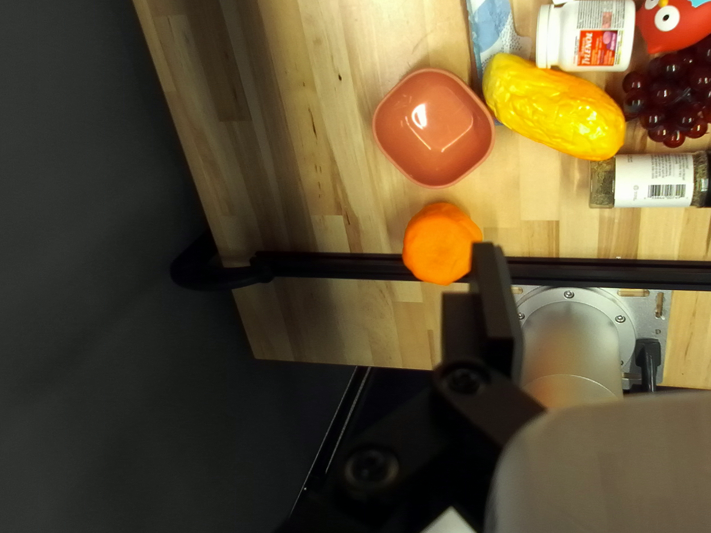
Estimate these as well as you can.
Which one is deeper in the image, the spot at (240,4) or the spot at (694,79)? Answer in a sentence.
The spot at (240,4) is deeper.

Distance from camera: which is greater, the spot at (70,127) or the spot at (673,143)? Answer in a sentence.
It's the spot at (70,127).

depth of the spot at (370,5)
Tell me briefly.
Somewhere near 490 millimetres.

